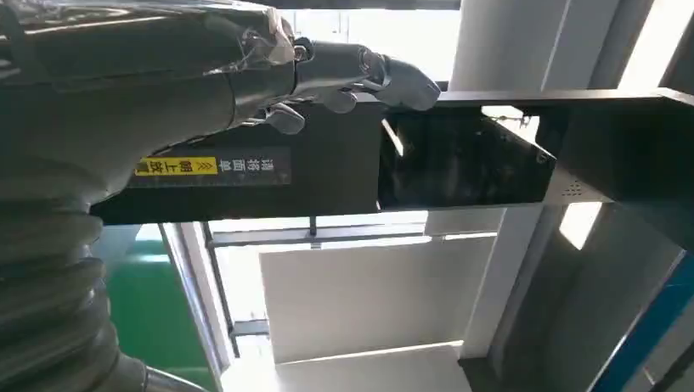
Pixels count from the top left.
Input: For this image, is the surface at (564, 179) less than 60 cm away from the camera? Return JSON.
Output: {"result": true}
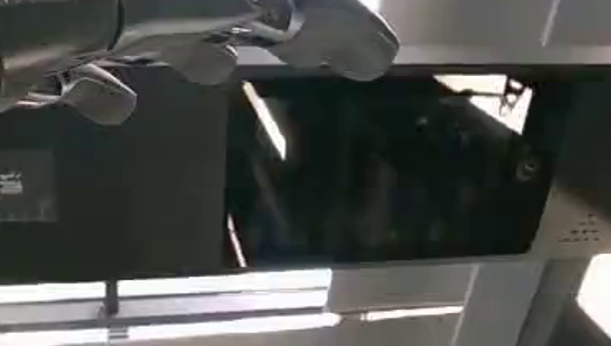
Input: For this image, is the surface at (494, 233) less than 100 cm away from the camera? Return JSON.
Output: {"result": true}
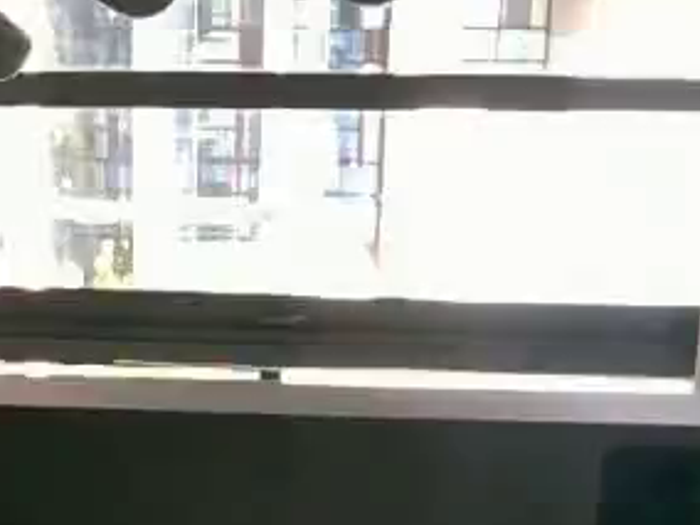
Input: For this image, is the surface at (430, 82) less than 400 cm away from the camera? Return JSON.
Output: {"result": true}
